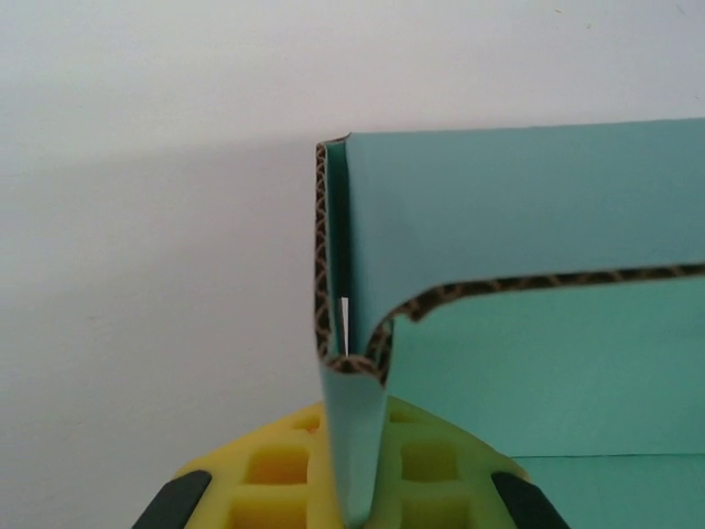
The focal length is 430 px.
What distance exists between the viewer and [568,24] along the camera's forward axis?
1.110 feet

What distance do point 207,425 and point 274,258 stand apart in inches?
2.85

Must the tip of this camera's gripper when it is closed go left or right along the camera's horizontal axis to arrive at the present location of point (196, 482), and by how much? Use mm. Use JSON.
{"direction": "left", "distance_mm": 24}

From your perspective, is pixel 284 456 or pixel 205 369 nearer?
pixel 284 456

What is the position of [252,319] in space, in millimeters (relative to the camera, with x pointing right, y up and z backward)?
(-39, -22, -176)

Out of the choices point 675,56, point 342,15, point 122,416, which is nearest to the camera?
point 122,416

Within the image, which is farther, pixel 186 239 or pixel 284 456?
pixel 186 239

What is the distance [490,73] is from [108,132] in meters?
0.23

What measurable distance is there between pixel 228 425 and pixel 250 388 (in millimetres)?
15

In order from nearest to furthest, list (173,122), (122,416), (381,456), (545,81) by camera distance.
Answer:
(381,456)
(122,416)
(173,122)
(545,81)

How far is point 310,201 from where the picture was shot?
0.678 feet

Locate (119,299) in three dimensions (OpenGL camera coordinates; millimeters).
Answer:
(-88, -13, -165)

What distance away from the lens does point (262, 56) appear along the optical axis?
234mm

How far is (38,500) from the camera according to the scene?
0.441ft

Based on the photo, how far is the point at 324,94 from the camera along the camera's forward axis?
0.24 m

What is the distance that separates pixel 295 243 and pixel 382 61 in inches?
5.42

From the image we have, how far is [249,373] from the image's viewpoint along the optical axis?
0.17 meters

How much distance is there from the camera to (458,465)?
0.07 m

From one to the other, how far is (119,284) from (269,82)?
0.13 meters

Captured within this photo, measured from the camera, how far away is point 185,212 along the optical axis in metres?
0.19

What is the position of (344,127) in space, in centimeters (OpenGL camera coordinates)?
(-0.2, 7.3, -23.1)

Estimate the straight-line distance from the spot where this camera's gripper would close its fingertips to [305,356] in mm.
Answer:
86

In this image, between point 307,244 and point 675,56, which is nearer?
point 307,244

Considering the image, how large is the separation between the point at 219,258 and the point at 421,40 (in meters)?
0.20

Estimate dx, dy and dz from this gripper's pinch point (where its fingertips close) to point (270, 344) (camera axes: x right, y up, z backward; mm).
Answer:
(-33, 2, -81)

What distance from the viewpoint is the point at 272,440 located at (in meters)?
0.07

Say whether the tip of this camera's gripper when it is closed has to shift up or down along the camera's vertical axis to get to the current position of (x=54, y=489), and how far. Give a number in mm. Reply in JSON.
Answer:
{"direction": "down", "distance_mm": 37}
